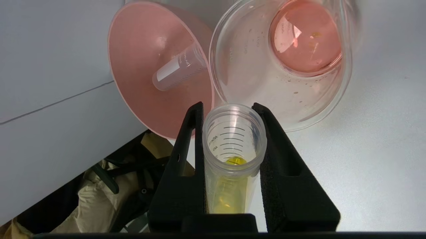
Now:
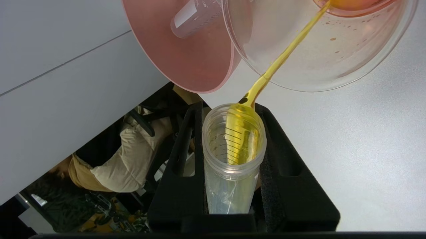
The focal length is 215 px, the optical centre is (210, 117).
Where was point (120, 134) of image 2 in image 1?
[78, 192]
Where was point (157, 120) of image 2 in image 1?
[122, 175]
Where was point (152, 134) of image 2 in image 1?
[116, 191]
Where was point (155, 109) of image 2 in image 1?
[121, 163]
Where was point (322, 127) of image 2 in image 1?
hidden
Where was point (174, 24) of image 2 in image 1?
[156, 78]
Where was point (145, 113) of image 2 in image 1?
[110, 167]
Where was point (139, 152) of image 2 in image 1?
[99, 213]
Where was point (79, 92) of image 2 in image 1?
[43, 142]
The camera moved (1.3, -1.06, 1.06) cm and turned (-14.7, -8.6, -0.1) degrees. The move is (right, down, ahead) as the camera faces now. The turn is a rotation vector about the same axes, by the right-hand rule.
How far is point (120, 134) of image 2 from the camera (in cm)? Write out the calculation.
Same point in image 1: (78, 192)
Lens distortion: small
Corrected for the turn = (78, 192) rotated by (14.7, 8.6, 0.1) degrees = (124, 131)
Parallax in x = 124 − 120 = 4 px, too small to triangulate
Estimated depth ≈ 101.5 cm
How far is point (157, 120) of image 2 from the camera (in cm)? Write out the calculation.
Same point in image 1: (122, 175)
Lens distortion: small
Corrected for the turn = (122, 175) rotated by (14.7, 8.6, 0.1) degrees = (160, 117)
Parallax in x = 160 − 157 = 3 px, too small to triangulate
Estimated depth ≈ 103.5 cm
